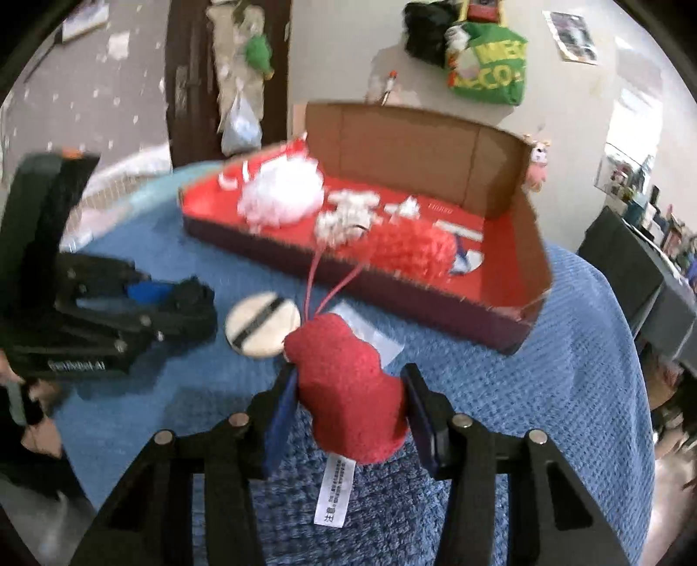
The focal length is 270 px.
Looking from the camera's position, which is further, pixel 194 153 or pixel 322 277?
pixel 194 153

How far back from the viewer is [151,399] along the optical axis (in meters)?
0.13

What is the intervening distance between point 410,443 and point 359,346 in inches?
2.72

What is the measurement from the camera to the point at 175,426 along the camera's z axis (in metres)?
0.12

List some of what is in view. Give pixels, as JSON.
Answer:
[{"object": "door", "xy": [197, 51]}]

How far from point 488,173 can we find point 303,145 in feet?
0.97

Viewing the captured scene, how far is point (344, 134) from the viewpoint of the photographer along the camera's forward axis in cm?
36.1

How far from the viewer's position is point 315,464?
119 millimetres

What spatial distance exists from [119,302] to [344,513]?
231 millimetres

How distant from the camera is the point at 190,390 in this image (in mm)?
142

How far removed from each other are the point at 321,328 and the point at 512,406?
0.14 metres

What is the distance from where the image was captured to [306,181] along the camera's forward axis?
249mm

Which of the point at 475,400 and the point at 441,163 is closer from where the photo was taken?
the point at 475,400

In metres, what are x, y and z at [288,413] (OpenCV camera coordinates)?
(-0.022, 0.040, 0.088)

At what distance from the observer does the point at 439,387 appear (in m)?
0.16

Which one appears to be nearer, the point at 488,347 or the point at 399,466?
the point at 399,466

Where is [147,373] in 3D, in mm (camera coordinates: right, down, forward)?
(-143, 50, 145)

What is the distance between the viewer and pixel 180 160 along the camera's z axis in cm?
91.7
